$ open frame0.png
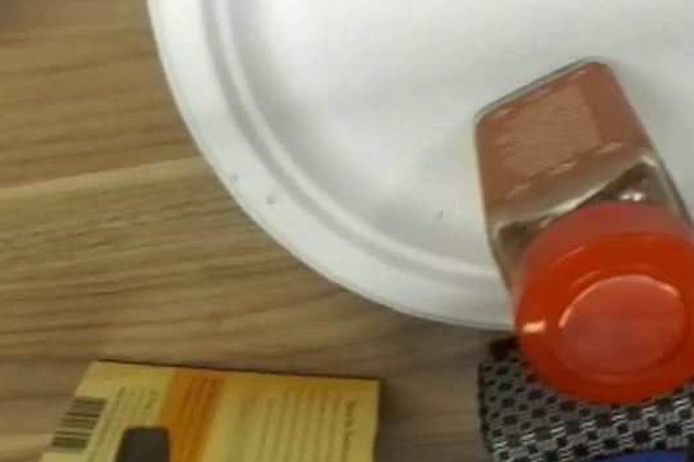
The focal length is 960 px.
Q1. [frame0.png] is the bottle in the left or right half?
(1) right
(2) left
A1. 1

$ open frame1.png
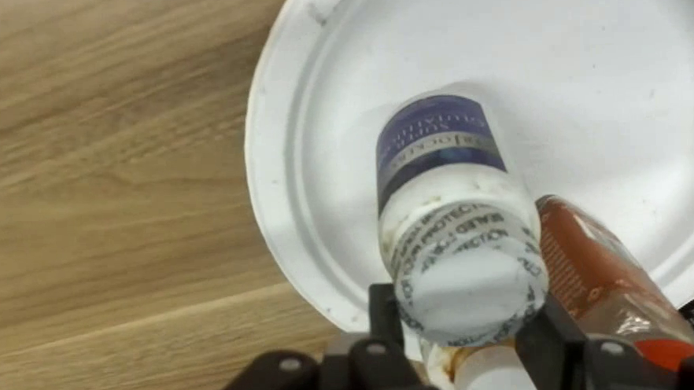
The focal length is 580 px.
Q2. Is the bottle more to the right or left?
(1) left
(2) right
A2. 2

